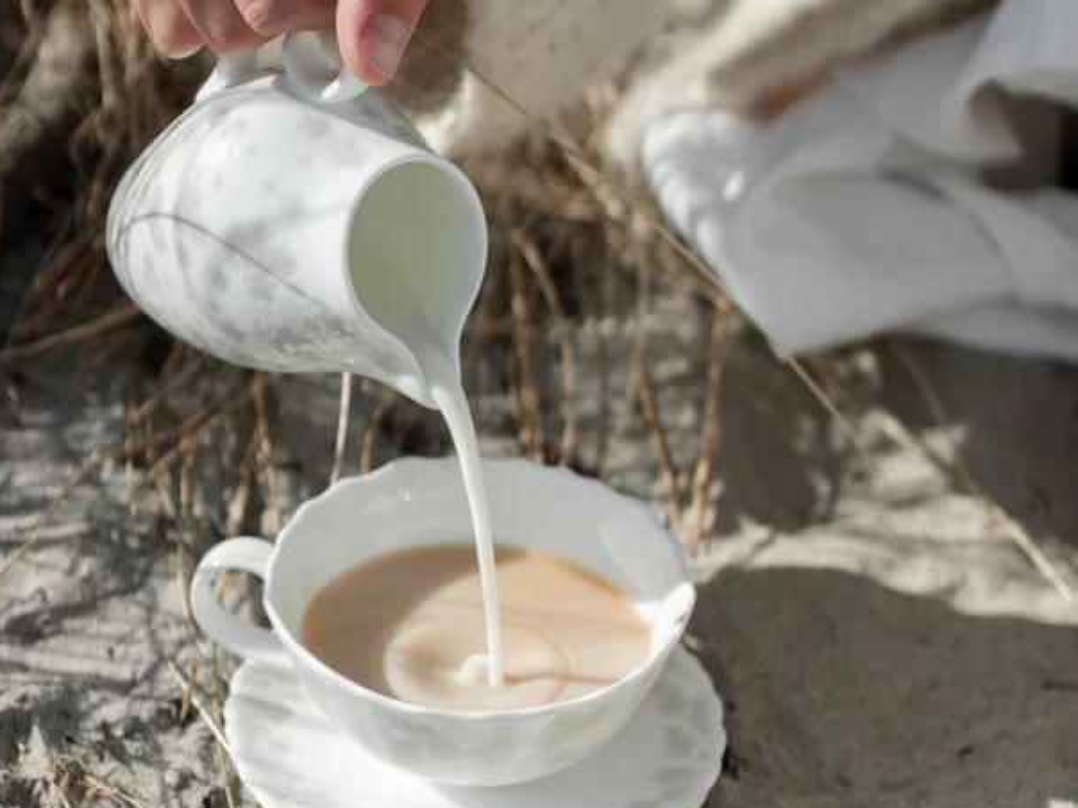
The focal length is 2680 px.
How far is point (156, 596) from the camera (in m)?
0.777
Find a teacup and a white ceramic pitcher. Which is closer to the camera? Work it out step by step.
Teacup: pixel (433, 522), depth ≈ 74.4 cm
White ceramic pitcher: pixel (299, 222), depth ≈ 61.7 cm
Compare the depths: 61.7 < 74.4
Answer: white ceramic pitcher
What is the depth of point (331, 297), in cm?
61.4
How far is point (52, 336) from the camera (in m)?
0.853
